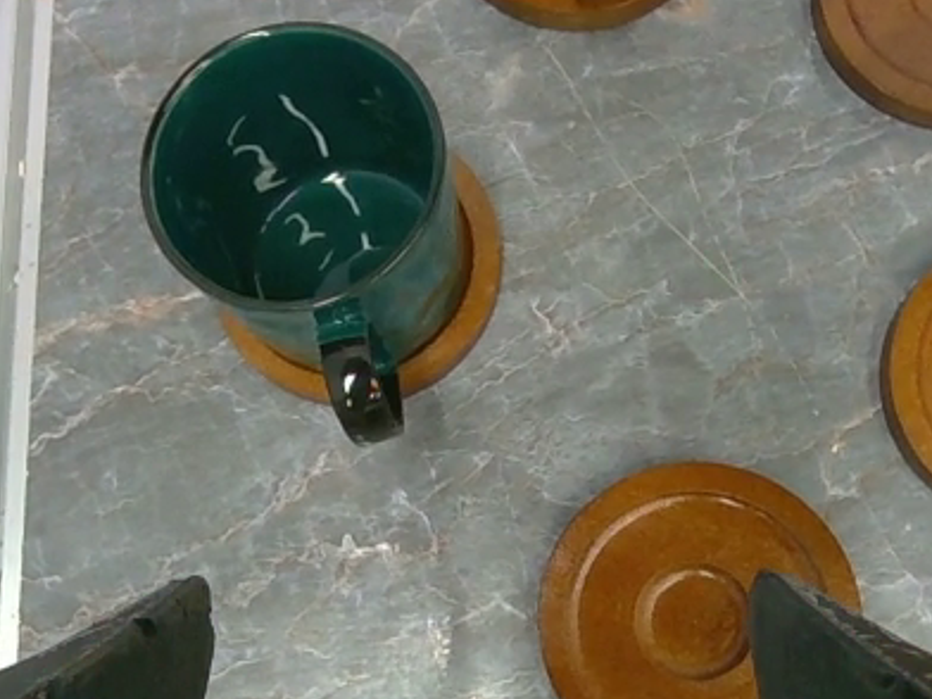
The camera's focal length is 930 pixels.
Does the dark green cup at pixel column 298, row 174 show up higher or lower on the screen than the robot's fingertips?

In the image, the dark green cup at pixel column 298, row 174 appears higher than the robot's fingertips.

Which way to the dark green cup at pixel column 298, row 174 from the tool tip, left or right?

left

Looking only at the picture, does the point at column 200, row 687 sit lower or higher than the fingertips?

The point at column 200, row 687 is lower in the picture.

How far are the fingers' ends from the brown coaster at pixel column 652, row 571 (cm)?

Approximately 18.5 centimetres.

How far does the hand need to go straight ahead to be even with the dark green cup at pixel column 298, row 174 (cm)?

Estimated 21.9 centimetres.

